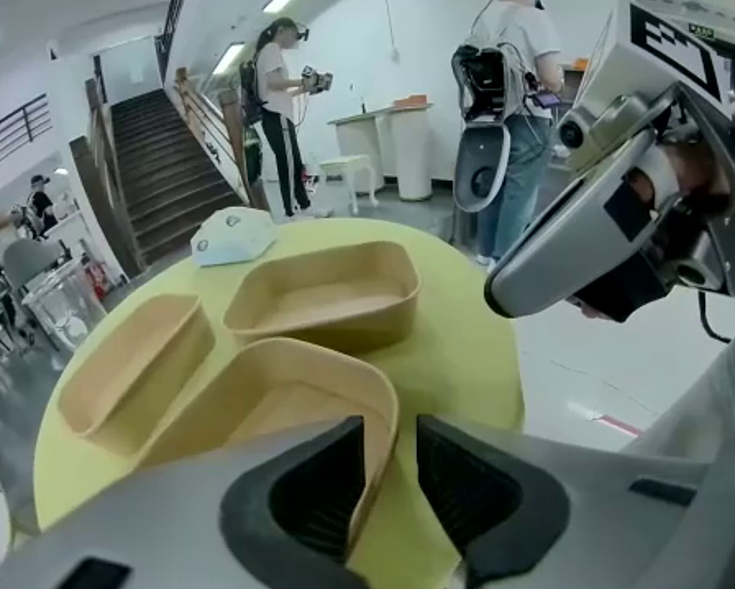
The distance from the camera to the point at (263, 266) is 26 centimetres.
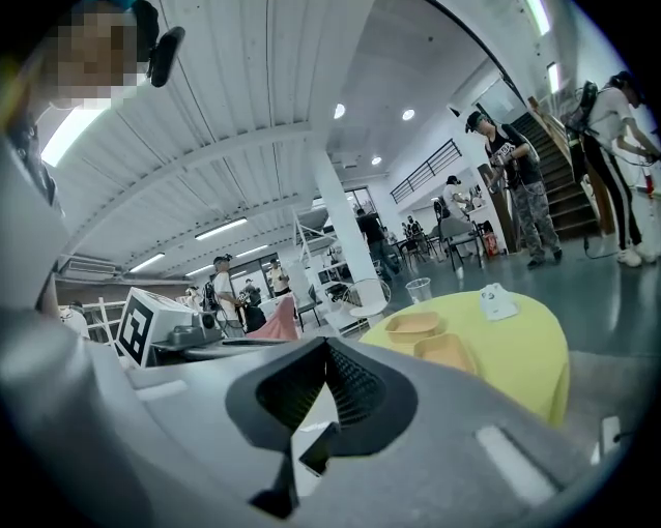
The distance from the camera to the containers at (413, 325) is 49 centimetres.
